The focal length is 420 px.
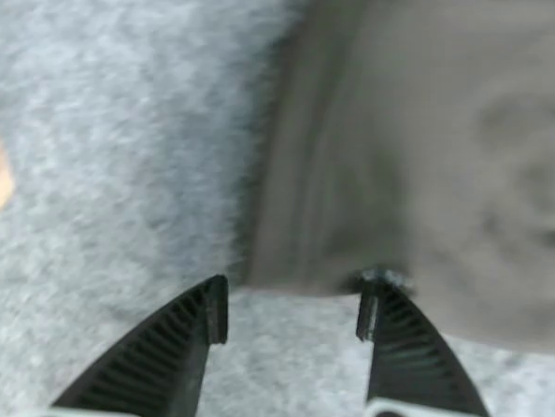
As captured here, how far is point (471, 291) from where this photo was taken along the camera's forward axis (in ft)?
0.45

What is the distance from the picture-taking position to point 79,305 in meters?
0.12

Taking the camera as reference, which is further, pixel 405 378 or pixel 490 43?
pixel 490 43

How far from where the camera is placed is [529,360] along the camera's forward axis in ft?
0.47

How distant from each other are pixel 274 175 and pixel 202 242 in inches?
1.15

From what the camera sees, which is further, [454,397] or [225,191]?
[225,191]

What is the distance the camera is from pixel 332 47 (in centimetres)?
12.4

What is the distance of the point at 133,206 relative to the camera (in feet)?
0.40

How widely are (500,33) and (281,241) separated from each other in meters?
0.09

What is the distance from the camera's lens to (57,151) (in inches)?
4.70

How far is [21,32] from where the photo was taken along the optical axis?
11.7 cm

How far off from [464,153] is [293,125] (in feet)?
0.17

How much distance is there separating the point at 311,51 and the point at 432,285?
8.0 cm

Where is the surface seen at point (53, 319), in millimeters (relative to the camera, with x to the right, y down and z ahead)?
(-65, 32, 123)

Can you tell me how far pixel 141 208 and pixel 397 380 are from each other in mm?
81

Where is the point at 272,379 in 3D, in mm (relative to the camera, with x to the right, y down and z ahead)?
(-2, 51, 129)

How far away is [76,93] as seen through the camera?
12.0 cm

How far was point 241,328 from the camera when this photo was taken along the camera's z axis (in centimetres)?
12.7

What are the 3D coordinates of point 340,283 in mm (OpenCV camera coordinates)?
(19, 23, 131)

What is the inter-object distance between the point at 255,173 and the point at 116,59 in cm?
5.1
